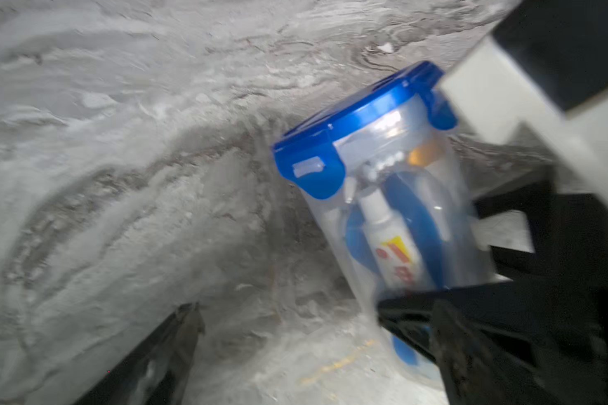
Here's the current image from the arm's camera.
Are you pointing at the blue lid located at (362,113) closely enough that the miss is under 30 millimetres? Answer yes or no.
no
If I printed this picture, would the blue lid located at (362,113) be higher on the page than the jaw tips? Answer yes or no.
yes
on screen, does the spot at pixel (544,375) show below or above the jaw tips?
below
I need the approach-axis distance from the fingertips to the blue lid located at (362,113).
approx. 42 millimetres
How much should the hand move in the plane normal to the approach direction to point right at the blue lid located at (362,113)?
18 millimetres to the right and 56 millimetres up
